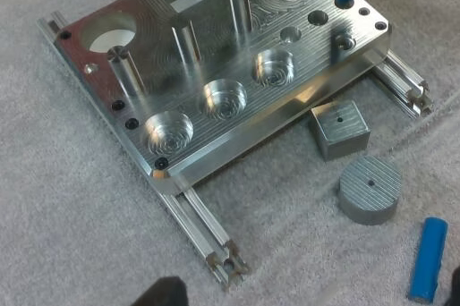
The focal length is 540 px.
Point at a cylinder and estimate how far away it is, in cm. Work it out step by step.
Location: (434, 232)
Endpoints: (420, 302), (437, 217)
Size in the image = sqrt((437 - 420)^2 + (302 - 217)^2) = 87 px
Real size: about 6.7 cm
Depth = focal length * real size / size in the image = 540 * 6.7 / 87 = 41.6 cm
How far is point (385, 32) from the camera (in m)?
0.474
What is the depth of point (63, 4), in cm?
57.5
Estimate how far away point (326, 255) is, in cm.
43.1
